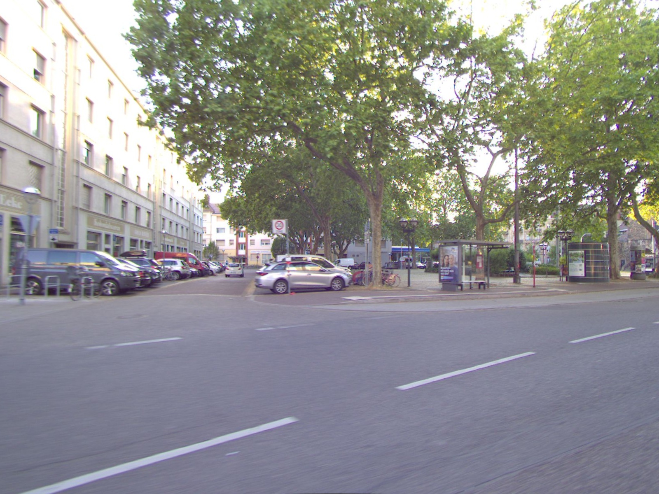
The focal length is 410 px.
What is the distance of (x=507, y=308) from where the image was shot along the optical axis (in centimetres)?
1162

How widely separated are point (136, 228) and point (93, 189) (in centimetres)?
1043

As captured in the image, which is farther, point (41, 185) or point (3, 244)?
point (41, 185)

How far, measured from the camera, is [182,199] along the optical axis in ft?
209

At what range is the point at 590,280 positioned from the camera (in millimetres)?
25950

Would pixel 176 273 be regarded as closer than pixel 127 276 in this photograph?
No

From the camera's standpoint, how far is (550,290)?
20.5 m

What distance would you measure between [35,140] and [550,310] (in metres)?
26.5

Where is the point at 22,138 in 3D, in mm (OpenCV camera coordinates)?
(-16181, -5504, 21841)

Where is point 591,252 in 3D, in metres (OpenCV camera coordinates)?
(17.91, 0.35, 27.33)

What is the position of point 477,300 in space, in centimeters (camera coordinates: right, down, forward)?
(516, 180, 1396)

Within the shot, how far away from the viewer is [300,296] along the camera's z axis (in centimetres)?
1431

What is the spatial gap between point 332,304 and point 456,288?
8.13m

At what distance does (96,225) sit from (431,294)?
26.7 m

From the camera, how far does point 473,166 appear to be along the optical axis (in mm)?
27397

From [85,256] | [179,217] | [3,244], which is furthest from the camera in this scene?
[179,217]

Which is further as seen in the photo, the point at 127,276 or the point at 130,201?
the point at 130,201

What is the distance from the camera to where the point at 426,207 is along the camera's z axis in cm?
7694

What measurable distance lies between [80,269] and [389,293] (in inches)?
456

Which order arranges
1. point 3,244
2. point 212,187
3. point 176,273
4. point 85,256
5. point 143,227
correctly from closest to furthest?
point 85,256
point 3,244
point 212,187
point 176,273
point 143,227

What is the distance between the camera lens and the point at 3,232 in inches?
799

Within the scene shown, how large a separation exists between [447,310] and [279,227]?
9071 millimetres

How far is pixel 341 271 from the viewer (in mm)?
19196
